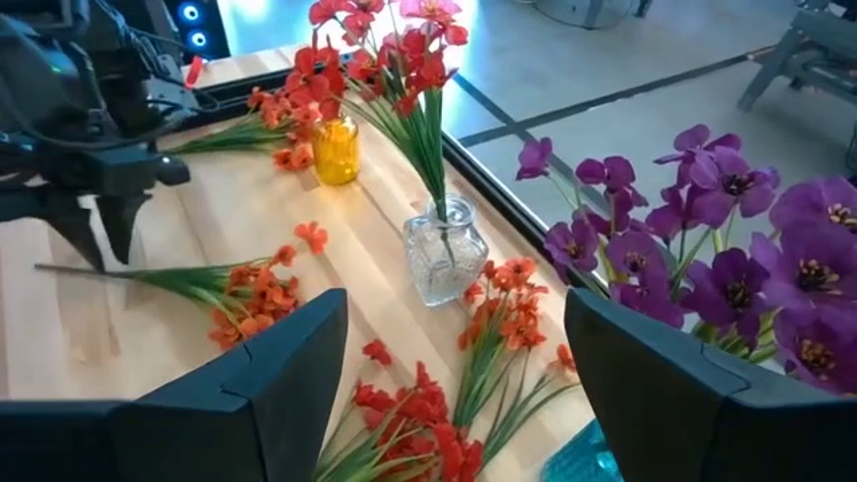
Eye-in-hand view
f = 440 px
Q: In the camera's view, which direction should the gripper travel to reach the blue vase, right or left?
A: Right.
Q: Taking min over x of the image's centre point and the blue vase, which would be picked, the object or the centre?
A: The centre.
